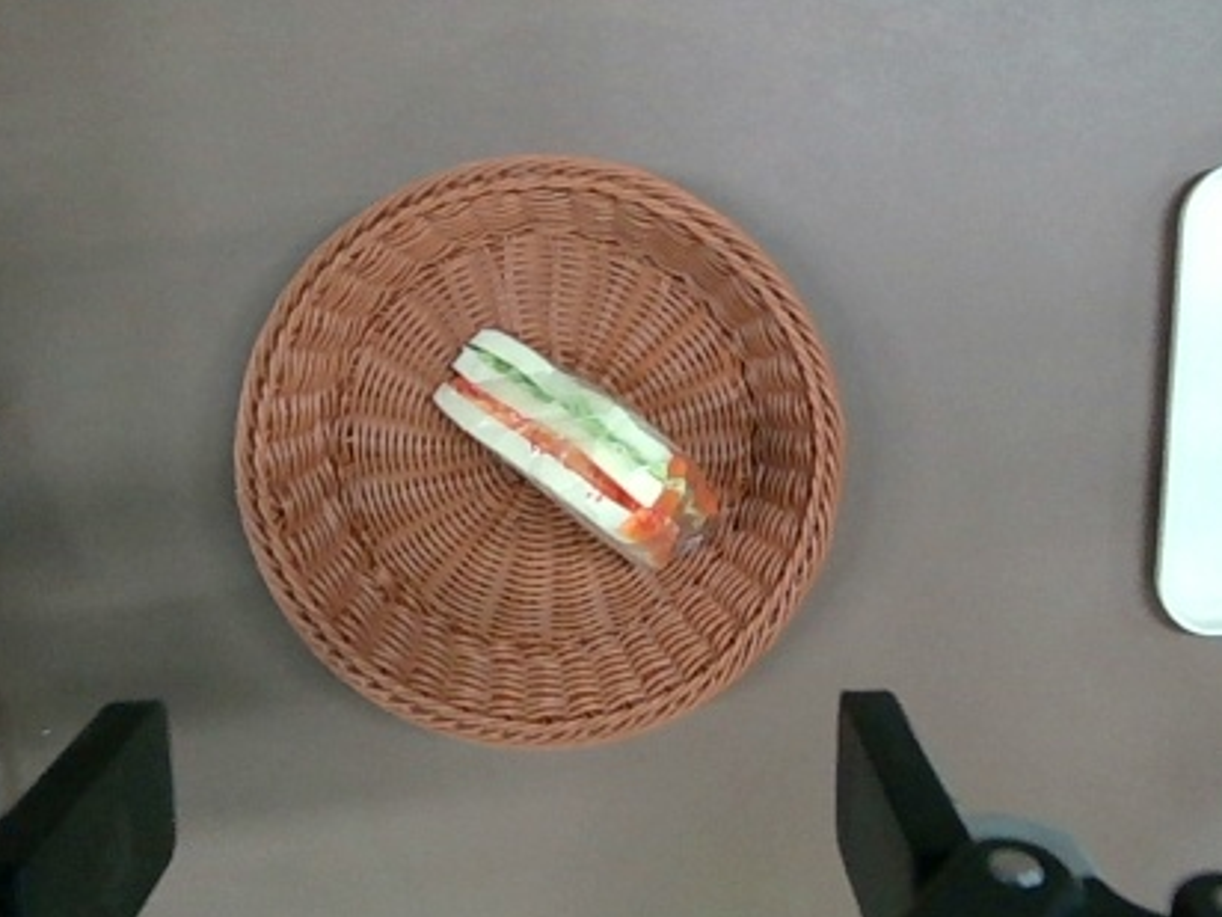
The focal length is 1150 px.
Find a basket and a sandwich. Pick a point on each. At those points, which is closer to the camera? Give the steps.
Basket: at (378, 583), depth ≈ 59.6 cm
Sandwich: at (576, 446), depth ≈ 51.4 cm
Depths: 51.4 < 59.6
Answer: sandwich
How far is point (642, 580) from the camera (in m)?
0.610
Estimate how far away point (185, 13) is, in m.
0.572
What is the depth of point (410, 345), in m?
0.590
